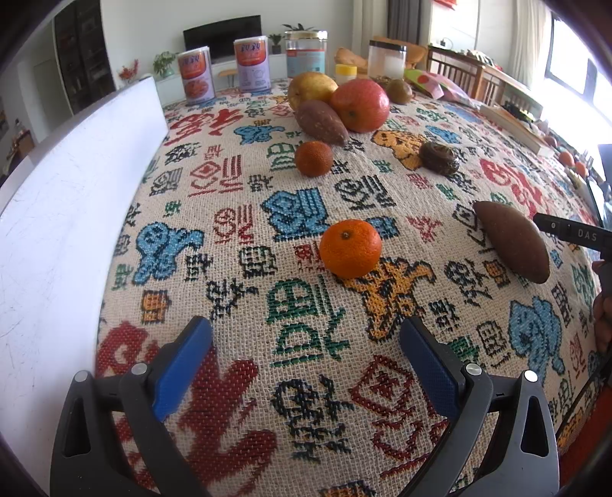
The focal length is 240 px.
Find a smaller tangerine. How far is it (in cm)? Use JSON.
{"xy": [351, 246], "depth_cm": 11.6}
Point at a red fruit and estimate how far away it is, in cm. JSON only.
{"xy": [360, 102], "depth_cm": 20.4}
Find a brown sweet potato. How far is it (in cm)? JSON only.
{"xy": [315, 116], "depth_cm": 20.8}
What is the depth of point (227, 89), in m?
0.42
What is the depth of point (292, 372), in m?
0.10
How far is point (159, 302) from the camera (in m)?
0.12
